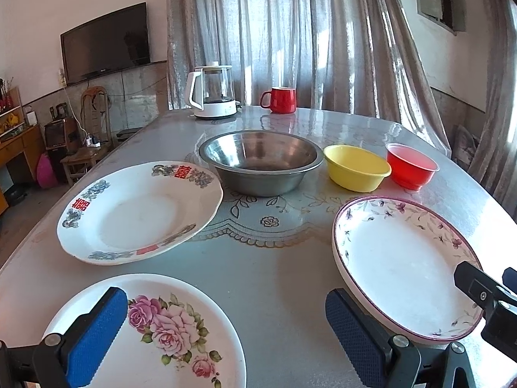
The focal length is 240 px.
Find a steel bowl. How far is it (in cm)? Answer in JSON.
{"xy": [263, 161], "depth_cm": 36.2}
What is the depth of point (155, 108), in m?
1.898
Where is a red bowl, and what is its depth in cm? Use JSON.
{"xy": [410, 165], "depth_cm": 29.4}
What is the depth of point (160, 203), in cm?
29.6
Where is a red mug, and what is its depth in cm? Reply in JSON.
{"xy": [280, 99], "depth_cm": 68.3}
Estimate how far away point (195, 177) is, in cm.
29.3
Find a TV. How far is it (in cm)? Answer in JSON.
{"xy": [104, 45], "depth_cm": 150.1}
